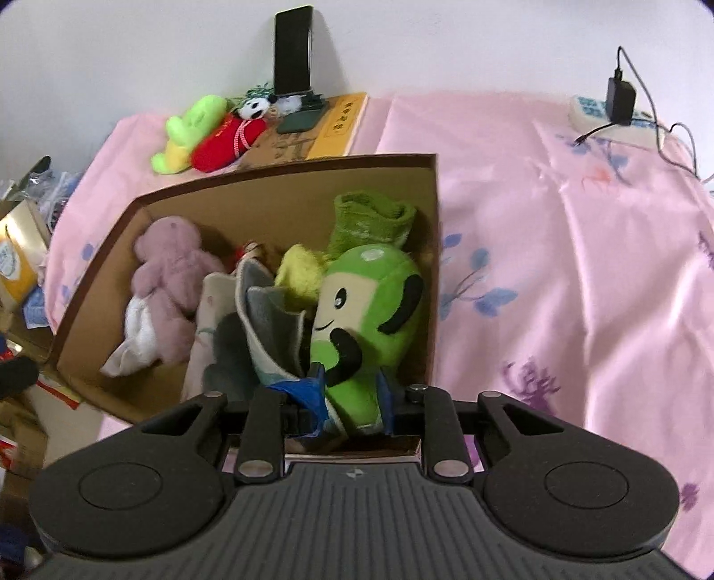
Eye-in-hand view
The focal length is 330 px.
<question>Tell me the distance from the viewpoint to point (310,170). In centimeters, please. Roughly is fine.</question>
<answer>~26 centimeters</answer>
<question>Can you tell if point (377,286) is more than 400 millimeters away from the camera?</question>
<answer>no</answer>
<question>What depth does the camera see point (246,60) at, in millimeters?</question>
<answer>~512 millimeters</answer>
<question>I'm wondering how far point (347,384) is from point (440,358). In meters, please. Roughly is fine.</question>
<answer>~0.10 meters</answer>
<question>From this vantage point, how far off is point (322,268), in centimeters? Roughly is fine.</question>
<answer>~28 centimeters</answer>
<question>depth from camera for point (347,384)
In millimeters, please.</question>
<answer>~194 millimeters</answer>
